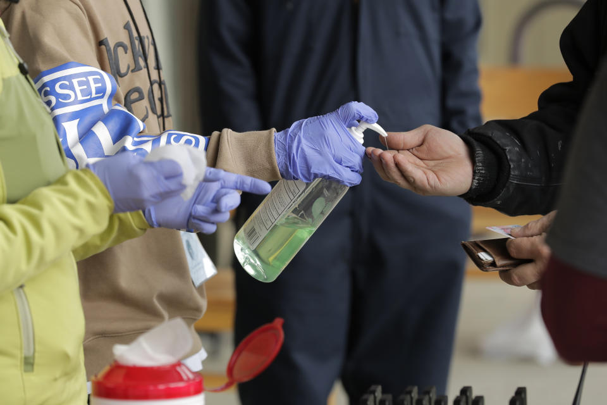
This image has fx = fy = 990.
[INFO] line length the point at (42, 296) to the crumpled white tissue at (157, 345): 6.3 inches.
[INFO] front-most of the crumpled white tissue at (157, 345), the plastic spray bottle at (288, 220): The crumpled white tissue.
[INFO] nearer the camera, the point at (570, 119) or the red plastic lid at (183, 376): The red plastic lid at (183, 376).
